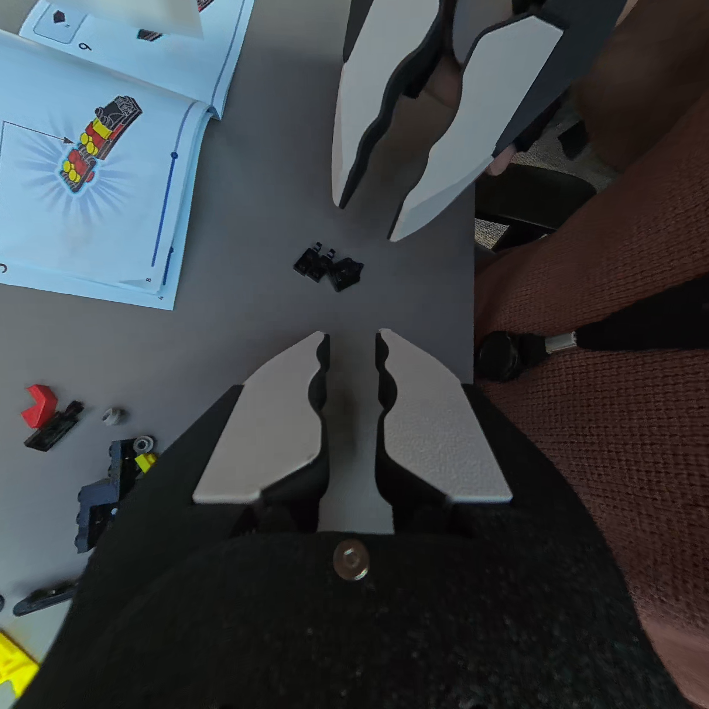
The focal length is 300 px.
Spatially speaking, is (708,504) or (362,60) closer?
(708,504)

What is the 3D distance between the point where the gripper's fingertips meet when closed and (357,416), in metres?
0.052

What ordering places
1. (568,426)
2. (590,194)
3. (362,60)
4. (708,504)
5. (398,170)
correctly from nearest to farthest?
(708,504) → (362,60) → (568,426) → (398,170) → (590,194)

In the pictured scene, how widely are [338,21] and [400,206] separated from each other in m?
0.207

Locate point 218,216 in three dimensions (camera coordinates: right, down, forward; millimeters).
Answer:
(-78, -80, 172)

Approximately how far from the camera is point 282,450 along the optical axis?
72mm

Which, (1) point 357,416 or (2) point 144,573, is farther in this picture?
(1) point 357,416

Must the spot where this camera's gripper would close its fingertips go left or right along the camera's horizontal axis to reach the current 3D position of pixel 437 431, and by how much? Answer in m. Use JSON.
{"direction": "right", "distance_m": 0.022}

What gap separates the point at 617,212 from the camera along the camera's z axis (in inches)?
6.44

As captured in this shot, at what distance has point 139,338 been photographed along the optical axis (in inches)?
5.82

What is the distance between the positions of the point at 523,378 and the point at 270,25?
0.296 metres

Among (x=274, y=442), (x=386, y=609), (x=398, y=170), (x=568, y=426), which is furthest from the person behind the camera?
(x=398, y=170)

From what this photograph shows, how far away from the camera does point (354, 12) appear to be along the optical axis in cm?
12.2

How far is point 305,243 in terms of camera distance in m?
0.183

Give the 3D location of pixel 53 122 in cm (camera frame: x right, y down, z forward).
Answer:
(-13.7, -10.6, 13.6)

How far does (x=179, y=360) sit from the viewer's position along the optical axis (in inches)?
5.94

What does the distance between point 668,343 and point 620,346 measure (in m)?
0.016

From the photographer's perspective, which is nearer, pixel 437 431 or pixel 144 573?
pixel 144 573

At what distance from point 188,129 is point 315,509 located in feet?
0.666

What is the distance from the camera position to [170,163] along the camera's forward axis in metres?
0.148

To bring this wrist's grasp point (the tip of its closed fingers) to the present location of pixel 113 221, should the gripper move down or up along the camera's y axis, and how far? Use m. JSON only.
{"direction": "up", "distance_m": 0.055}

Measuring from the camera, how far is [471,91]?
120 millimetres

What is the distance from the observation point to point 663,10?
0.176m

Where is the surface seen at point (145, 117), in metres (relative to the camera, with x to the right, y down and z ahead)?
(-0.102, -0.116, 0.146)

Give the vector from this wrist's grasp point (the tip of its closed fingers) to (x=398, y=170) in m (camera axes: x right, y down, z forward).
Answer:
(0.032, -0.124, 0.071)

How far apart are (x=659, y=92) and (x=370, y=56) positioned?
213mm

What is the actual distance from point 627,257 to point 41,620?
300 mm
